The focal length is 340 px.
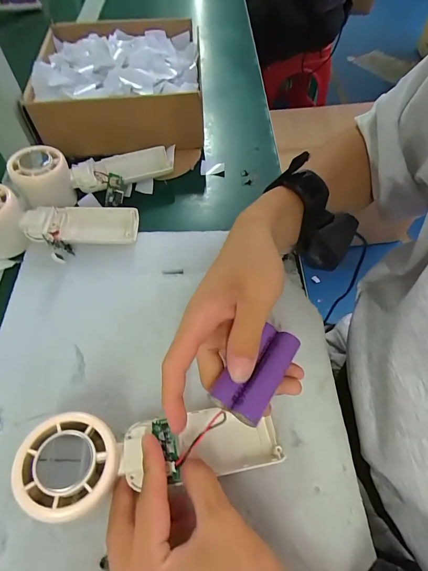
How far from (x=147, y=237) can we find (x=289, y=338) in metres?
0.183

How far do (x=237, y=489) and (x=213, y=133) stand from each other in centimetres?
41.3

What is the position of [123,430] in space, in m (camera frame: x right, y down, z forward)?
(-0.067, 0.108, 0.252)

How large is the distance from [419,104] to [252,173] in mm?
189

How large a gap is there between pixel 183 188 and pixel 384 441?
0.322 metres

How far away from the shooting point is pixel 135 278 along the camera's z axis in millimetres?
321

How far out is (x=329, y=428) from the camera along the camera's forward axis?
252 mm

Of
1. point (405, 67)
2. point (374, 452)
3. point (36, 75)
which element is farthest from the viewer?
point (405, 67)

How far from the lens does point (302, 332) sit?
291mm

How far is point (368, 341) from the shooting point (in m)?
0.313

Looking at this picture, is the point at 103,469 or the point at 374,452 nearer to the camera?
the point at 103,469

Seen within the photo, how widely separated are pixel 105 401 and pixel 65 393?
33 mm

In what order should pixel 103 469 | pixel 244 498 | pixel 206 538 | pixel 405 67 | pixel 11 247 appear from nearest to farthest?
pixel 206 538, pixel 103 469, pixel 244 498, pixel 11 247, pixel 405 67

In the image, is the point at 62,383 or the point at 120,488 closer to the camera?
the point at 120,488

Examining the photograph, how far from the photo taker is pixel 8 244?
33.7cm

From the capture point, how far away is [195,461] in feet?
0.694

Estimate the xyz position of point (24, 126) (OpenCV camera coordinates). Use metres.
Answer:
(-0.215, -0.181, 0.384)

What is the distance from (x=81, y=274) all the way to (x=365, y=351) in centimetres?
27.3

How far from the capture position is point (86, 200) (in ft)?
1.270

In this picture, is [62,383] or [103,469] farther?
[62,383]

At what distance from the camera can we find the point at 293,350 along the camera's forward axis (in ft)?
0.767

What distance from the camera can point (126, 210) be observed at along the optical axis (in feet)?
1.136

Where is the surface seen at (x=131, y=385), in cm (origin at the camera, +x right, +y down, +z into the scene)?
(-6.6, 8.0, 27.0)
